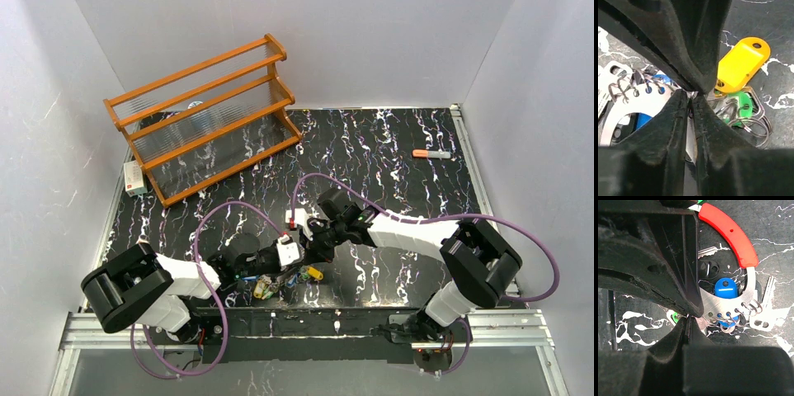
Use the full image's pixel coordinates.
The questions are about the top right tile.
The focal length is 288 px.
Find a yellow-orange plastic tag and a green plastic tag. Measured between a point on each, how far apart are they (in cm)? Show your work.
Yellow-orange plastic tag: at (741, 62), depth ≈ 17.6 cm
Green plastic tag: at (743, 102), depth ≈ 17.1 cm
Difference across the image ≈ 2.4 cm
Depth difference = 17.6 − 17.1 = 0.5 cm
Total distance = √(difference across the image² + depth difference²) = √(2.4² + 0.5²) = 2.5 cm
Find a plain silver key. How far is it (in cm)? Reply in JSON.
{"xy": [598, 111], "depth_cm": 18.7}
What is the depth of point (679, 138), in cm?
8.7
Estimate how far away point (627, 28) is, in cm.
9.1
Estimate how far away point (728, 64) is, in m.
0.176
